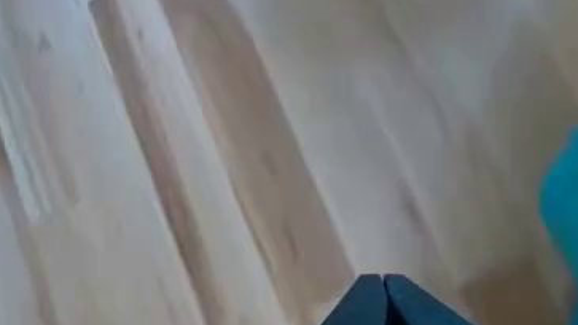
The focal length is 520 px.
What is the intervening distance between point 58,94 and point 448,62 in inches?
9.37

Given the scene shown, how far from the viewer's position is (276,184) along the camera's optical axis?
0.929ft

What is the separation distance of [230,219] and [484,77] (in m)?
0.154

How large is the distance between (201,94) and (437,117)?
13.4 cm

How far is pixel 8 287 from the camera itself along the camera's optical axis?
0.330 metres

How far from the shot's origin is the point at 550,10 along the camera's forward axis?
25.1cm

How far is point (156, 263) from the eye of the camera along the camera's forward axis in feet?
0.980

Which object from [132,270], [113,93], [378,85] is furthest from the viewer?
[113,93]

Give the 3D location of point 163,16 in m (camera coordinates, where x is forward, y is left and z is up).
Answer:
(0.326, 0.074, 0.086)

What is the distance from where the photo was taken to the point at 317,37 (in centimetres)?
29.0

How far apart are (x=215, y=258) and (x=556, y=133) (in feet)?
0.617

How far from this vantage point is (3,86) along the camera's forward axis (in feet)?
1.172

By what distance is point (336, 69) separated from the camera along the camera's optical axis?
283mm

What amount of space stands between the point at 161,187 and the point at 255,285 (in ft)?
0.265

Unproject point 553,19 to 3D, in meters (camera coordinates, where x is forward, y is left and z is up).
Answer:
(0.249, -0.131, 0.070)

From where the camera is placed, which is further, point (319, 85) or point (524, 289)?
point (319, 85)

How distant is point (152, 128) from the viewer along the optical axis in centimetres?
31.5

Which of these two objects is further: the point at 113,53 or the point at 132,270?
the point at 113,53

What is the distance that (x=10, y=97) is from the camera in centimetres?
35.4

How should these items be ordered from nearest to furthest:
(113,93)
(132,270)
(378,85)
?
(378,85) < (132,270) < (113,93)

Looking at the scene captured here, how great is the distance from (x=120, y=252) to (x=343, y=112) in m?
0.153

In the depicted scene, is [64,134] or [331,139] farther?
[64,134]

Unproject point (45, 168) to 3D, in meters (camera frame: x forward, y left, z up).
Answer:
(0.336, 0.149, -0.004)
